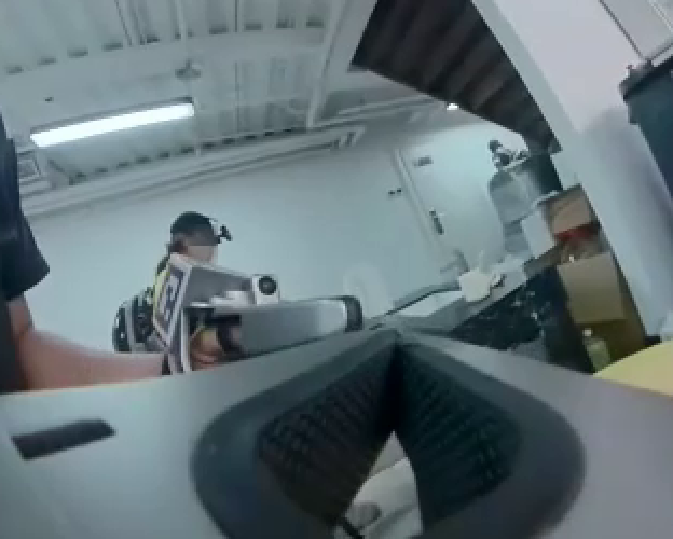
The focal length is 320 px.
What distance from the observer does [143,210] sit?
10.412 feet

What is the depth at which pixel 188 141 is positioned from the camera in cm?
305.3

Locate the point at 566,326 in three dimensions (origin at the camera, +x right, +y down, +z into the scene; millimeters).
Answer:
(767, 243, 990)

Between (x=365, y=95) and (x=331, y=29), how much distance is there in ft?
3.808

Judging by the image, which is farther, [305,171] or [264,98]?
[305,171]

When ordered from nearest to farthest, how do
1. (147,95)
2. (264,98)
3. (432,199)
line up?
1. (147,95)
2. (264,98)
3. (432,199)

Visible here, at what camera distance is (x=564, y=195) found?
1.440 metres

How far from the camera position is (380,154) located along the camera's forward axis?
374.1 cm

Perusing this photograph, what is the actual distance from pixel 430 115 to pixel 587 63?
2.983 m

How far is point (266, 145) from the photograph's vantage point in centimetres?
315.0

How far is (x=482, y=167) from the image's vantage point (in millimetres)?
4017

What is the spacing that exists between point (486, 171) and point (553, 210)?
2.814 m

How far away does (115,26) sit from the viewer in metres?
1.455

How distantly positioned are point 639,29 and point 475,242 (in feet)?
9.924

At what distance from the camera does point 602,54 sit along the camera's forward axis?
101.2 cm

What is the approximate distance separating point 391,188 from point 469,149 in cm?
138.3

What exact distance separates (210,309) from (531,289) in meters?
0.989

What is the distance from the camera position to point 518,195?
2.094 metres

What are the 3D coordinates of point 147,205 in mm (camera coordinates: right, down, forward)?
(-1948, -548, 3185)

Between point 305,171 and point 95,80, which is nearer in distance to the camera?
point 95,80

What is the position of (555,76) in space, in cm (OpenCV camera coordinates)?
(79.9, -66.6, 87.0)

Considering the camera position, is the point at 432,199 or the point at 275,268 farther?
the point at 432,199

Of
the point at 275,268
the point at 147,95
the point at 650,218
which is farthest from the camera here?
the point at 275,268
